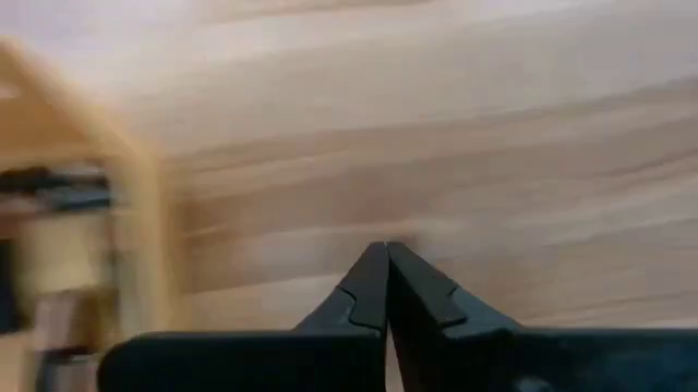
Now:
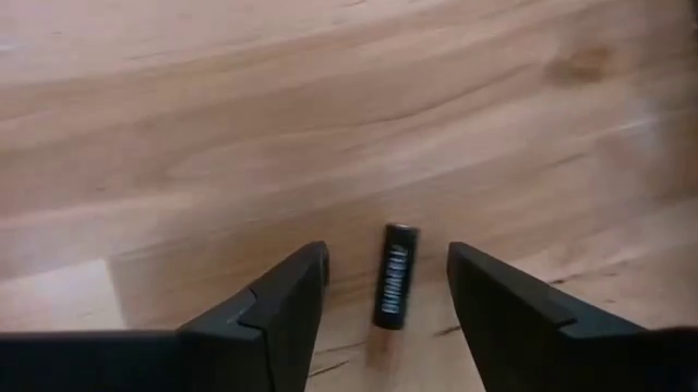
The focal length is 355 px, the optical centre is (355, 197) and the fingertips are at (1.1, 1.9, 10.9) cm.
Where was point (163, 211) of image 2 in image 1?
[428, 233]
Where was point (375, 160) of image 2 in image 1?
[594, 208]
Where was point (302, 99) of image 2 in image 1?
[534, 155]
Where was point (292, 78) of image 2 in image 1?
[527, 139]
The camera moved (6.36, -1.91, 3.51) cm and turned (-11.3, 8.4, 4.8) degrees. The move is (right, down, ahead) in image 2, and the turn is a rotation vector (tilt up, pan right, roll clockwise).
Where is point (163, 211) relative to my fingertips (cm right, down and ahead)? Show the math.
Same point in image 1: (428, 233)
Lens distortion: small
With the camera's turn undone = (428, 233) rotated by (11.3, -8.4, -4.8) degrees = (375, 159)
Disparity in x = 375 - 163 = 212 px
Pixels from centre = 375 - 355 = 20 px
Depth = (focal length * move right - pixels from centre * move ahead) / disparity = (355 * 6.36 - 20 * 3.51) / 212 = (2257.8 - 70.2) / 212 = 2187.6 / 212 = 10.3 cm
Right of the camera = (x - centre x) * depth / focal length = (163 - 355) * 10.3 / 355 = -5.6 cm
Down from the camera = (y - centre y) * depth / focal length = (211 - 197) * 10.3 / 355 = 0.4 cm
Offset = (right, down, depth) - fingertips = (-5.6, 0.4, 10.3) - (1.1, 1.9, 10.9) = (-6.7, -1.5, -0.6) cm
Between the fingers? no
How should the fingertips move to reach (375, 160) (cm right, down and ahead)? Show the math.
Same point in image 1: (594, 208)
Lens distortion: small
With the camera's turn undone = (594, 208) rotated by (11.3, -8.4, -4.8) degrees = (525, 123)
Disparity in x = 525 - 375 = 150 px
Pixels from centre = 525 - 355 = 170 px
Depth = (focal length * move right - pixels from centre * move ahead) / disparity = (355 * 6.36 - 170 * 3.51) / 150 = (2257.8 - 596.7) / 150 = 1661.1 / 150 = 11.1 cm
Right of the camera = (x - centre x) * depth / focal length = (375 - 355) * 11.1 / 355 = 0.6 cm
Down from the camera = (y - centre y) * depth / focal length = (160 - 197) * 11.1 / 355 = -1.2 cm
Offset = (right, down, depth) - fingertips = (0.6, -1.2, 11.1) - (1.1, 1.9, 10.9) = (-0.5, -3.1, 0.2) cm
Between the fingers? no
